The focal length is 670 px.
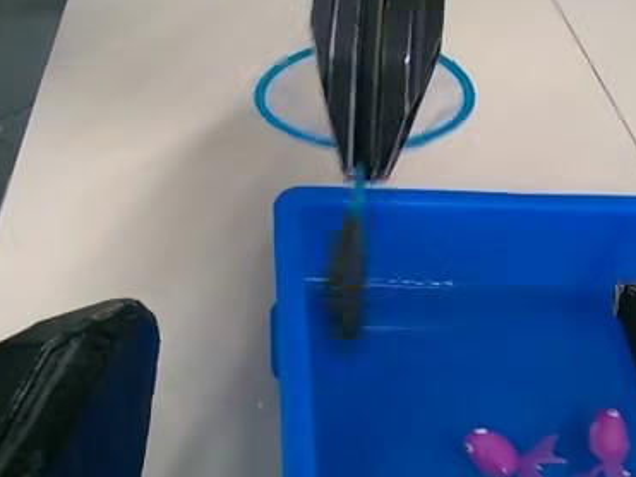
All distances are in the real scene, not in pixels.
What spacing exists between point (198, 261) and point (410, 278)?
0.108 meters

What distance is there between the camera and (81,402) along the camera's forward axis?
0.221 feet

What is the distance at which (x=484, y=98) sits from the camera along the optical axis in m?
0.450

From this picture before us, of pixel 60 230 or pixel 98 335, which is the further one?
pixel 60 230

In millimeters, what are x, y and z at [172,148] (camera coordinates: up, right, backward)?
(52, -84, -391)

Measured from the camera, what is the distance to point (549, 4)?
53.4 centimetres

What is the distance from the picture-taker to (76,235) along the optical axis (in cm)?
34.6

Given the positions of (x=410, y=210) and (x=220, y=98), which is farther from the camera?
(x=220, y=98)

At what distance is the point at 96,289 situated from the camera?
32.5 cm

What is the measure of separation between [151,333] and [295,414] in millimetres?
126

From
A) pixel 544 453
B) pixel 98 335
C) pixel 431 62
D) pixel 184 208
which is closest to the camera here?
pixel 98 335

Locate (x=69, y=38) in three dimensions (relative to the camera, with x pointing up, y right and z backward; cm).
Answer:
(13.4, -16.6, -45.6)

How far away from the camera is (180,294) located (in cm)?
32.3

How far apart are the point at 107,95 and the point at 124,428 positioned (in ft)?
1.223

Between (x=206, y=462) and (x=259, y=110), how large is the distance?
0.224 meters

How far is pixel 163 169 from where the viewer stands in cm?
38.0

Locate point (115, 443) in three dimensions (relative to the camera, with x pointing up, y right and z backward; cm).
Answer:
(-2.3, -2.3, -7.6)

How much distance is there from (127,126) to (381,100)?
266 millimetres

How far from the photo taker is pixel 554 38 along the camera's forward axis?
504mm

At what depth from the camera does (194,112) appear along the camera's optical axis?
41.2cm

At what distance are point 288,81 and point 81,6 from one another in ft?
0.552

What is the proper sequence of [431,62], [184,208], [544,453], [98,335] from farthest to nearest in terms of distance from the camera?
1. [184,208]
2. [544,453]
3. [431,62]
4. [98,335]

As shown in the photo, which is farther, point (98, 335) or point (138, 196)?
point (138, 196)
